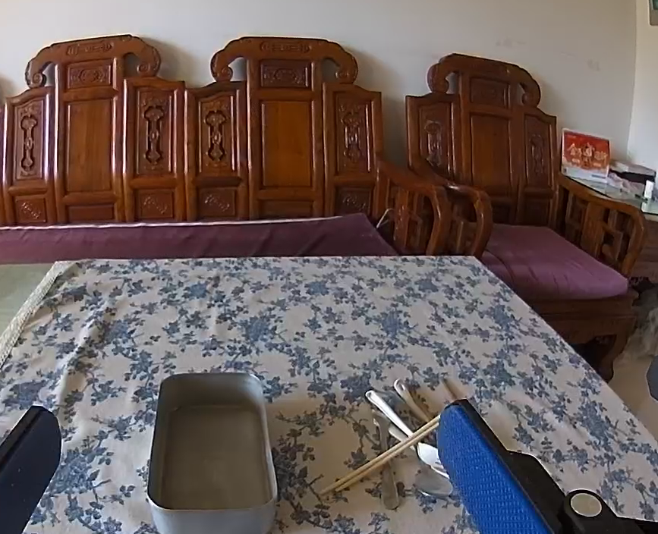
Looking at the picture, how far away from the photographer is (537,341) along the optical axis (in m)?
0.782

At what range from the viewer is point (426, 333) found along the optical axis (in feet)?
2.572

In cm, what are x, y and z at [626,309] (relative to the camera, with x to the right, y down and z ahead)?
(103.3, 13.4, 136.4)

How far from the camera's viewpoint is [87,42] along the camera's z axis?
53.96 inches

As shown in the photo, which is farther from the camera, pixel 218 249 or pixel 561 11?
pixel 561 11

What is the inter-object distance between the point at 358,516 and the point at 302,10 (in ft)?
5.293

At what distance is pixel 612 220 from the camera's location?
1483 mm

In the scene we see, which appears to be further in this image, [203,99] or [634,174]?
[634,174]

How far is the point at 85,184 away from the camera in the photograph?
1.487 metres

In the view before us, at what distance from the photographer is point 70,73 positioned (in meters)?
1.392

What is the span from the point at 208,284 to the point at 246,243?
0.528 metres

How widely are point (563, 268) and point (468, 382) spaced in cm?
88.8

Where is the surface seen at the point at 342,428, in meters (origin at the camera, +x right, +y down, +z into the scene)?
(0.021, 0.199, 0.557)

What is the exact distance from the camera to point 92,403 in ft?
1.754

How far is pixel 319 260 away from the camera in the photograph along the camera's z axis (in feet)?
3.407

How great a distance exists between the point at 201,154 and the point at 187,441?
4.082ft

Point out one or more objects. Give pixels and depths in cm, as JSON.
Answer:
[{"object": "empty rectangular metal tin", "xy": [213, 453], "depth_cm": 49.0}, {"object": "blue-flowered tablecloth", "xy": [251, 321], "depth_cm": 77.4}]

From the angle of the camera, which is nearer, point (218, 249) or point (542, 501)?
point (542, 501)
